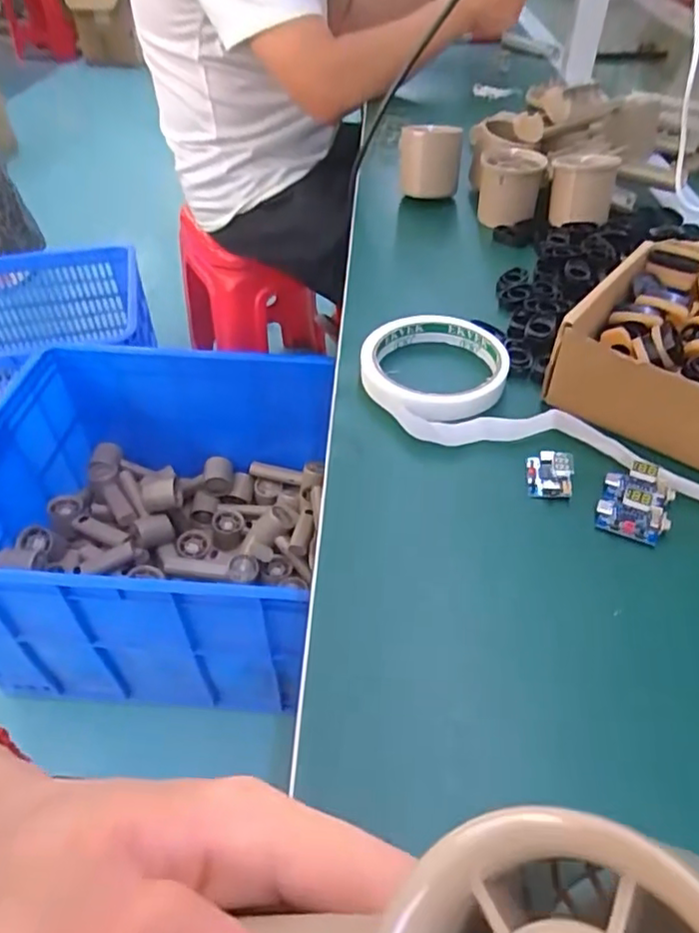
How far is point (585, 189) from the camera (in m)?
0.52
